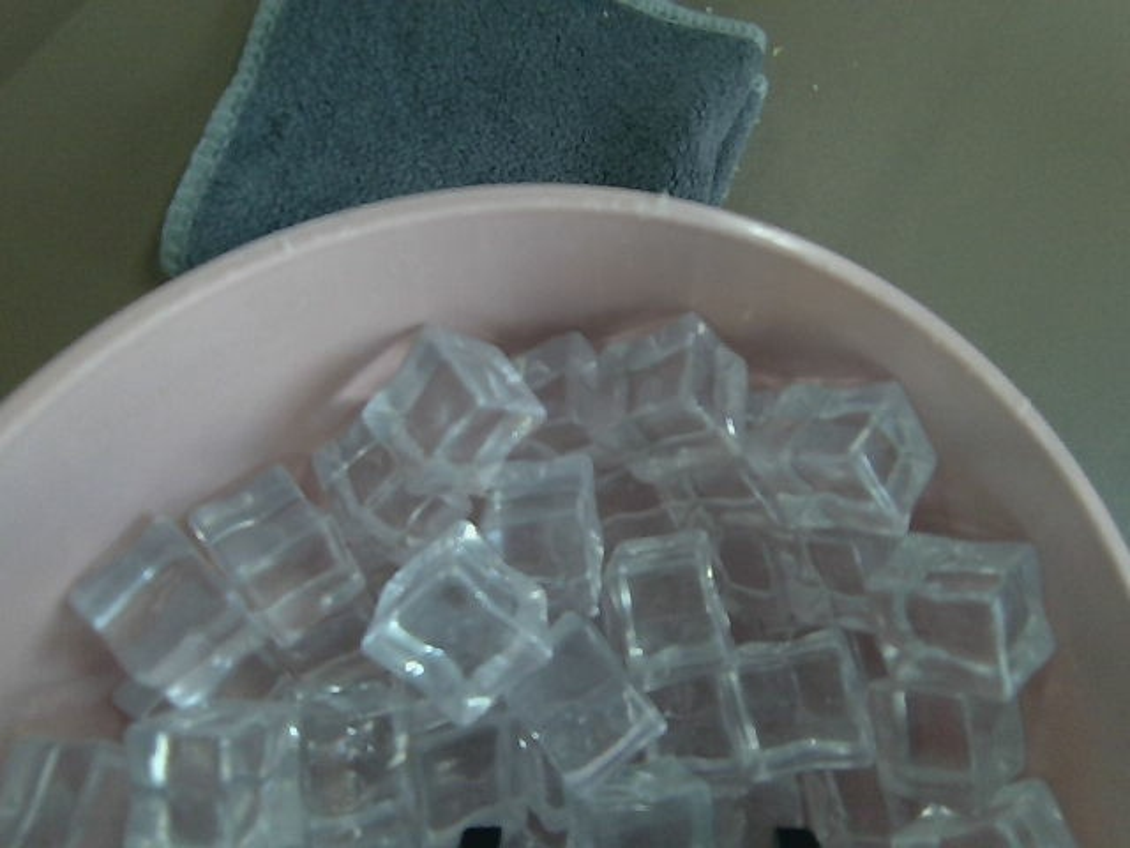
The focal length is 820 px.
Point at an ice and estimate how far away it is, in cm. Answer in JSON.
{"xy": [456, 628], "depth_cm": 15.2}
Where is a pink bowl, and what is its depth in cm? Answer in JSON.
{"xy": [241, 363], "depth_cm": 12.5}
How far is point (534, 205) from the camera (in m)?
0.117
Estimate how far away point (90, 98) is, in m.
0.197
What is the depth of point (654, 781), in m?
0.159
